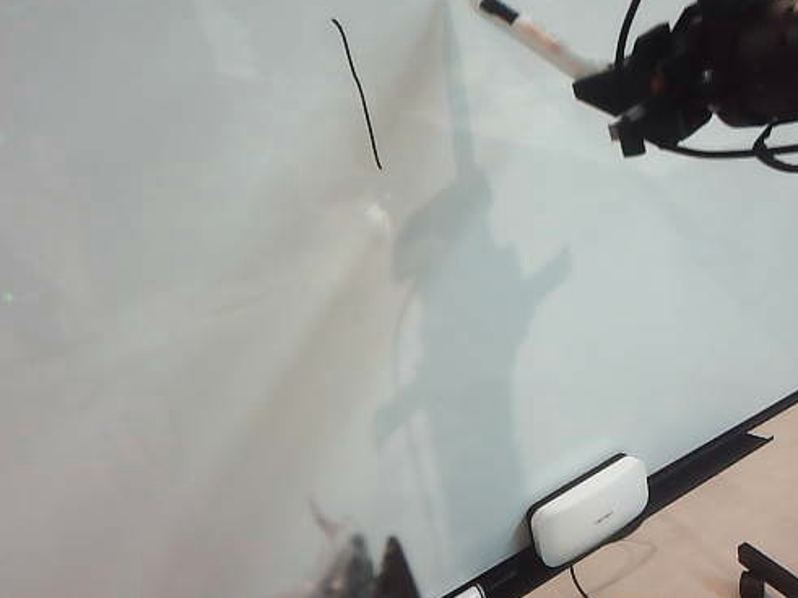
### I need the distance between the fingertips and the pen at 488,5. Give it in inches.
17.6 inches

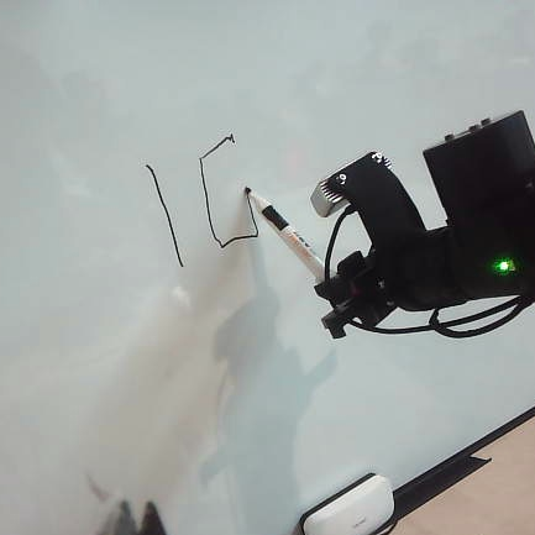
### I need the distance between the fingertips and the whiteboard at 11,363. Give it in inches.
17.0 inches

